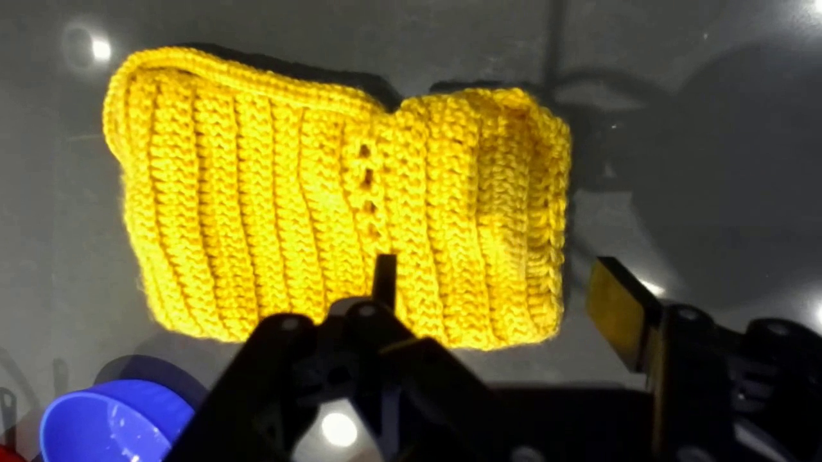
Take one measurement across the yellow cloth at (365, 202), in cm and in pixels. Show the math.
Actual size: about 24.8 cm
Edge pixels: (124, 190), (563, 213)
Size in pixels = sqrt((563 - 124)^2 + (213 - 190)^2) = 440 px
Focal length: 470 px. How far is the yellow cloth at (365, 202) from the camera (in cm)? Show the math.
Distance = focal length * actual size / size in pixels = 470 * 24.8 / 440 = 26.5 cm
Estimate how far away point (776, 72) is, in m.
0.21
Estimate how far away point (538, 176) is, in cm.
22.8
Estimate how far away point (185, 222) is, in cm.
27.0
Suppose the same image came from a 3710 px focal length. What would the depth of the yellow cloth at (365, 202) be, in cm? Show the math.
Distance = focal length * actual size / size in pixels = 3710 * 24.8 / 440 = 209.1 cm
